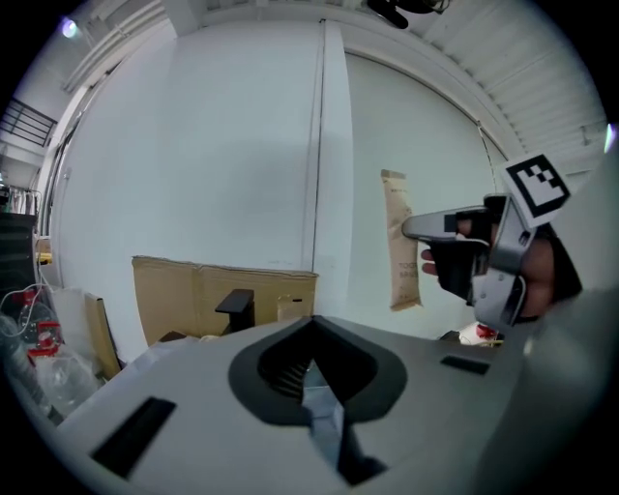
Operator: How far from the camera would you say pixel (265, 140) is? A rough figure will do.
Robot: 36 cm
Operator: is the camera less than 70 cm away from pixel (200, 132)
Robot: yes
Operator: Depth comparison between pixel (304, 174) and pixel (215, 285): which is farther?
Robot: pixel (304, 174)
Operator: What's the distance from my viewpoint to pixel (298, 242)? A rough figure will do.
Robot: 38 cm
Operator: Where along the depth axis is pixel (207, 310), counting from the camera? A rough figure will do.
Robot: 32 cm
